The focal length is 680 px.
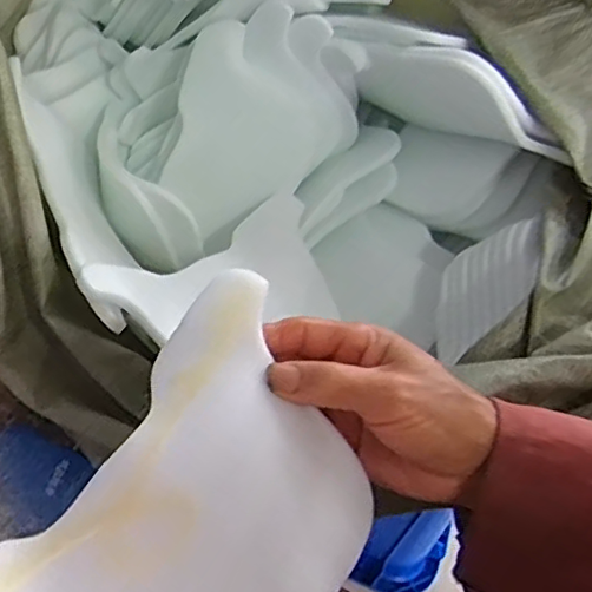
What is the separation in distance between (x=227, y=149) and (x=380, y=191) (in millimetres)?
152

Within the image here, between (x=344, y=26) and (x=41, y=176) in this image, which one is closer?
(x=41, y=176)

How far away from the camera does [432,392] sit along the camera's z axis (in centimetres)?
35.4

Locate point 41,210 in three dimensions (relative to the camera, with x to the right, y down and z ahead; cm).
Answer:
(-18.7, -6.3, 47.5)

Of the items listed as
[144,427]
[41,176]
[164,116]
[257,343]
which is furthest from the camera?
[164,116]

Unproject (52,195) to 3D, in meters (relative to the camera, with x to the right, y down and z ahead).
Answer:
(-0.188, -0.078, 0.500)

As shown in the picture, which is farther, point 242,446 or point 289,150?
point 289,150

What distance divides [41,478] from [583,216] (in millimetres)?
466

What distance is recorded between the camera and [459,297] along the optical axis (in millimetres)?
585

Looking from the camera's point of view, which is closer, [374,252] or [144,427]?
[144,427]

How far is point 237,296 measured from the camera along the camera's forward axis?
370 millimetres

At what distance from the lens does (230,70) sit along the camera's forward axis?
0.60 meters

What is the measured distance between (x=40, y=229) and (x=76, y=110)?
0.19 m

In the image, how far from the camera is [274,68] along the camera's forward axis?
61.0 cm

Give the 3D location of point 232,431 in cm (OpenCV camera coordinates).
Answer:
(-3.2, 6.5, 33.6)

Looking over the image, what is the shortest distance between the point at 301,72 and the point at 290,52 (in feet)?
0.07

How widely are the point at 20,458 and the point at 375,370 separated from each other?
11.59 inches

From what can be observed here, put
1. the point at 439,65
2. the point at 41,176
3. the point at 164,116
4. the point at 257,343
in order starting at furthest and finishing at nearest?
the point at 164,116 > the point at 439,65 > the point at 41,176 > the point at 257,343

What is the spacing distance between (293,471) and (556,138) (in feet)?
1.28

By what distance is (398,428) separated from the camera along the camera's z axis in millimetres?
351

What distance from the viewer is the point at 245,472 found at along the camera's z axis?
0.33 metres

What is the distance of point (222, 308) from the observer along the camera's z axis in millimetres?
366

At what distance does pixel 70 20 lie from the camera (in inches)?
25.76
